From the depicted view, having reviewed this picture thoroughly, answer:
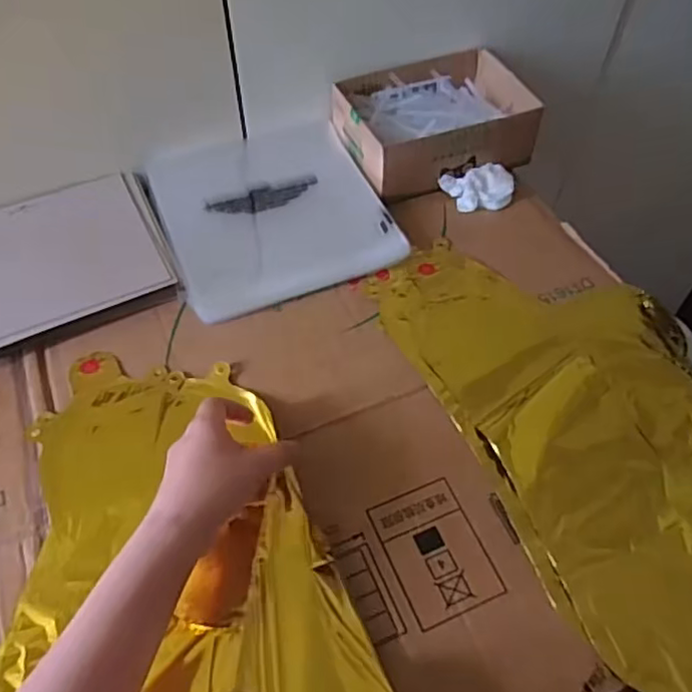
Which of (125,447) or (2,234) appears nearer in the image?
(125,447)

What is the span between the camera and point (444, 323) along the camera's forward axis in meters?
0.573

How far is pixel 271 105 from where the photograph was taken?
69.5 cm

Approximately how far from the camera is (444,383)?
53.5 centimetres

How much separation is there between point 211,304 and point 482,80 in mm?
405

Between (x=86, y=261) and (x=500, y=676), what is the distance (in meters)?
0.485

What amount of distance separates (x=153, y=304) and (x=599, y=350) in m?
0.389

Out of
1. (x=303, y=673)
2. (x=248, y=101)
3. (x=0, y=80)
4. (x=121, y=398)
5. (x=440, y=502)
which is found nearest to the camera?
(x=303, y=673)

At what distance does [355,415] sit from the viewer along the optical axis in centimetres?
51.1

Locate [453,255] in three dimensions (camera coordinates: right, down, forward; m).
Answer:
(0.103, -0.086, 0.622)

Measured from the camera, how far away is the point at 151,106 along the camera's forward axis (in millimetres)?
658

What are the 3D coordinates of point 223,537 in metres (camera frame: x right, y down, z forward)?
(-0.088, 0.136, 0.465)

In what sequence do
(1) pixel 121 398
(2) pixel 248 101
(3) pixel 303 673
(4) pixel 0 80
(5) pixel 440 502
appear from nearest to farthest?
(3) pixel 303 673, (5) pixel 440 502, (1) pixel 121 398, (4) pixel 0 80, (2) pixel 248 101

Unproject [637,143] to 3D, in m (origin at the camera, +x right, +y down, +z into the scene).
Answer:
(0.659, -0.457, 1.477)

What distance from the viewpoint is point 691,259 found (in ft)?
4.555

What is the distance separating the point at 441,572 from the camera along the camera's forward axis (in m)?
0.452

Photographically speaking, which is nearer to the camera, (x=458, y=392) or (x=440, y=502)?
(x=440, y=502)

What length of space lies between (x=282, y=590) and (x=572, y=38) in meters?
0.745

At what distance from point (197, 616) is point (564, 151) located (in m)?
1.476

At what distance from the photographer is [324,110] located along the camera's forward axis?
0.711m

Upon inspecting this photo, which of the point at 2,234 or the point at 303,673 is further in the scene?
the point at 2,234

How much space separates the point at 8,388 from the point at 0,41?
0.309m

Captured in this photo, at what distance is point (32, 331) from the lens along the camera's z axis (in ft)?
1.854
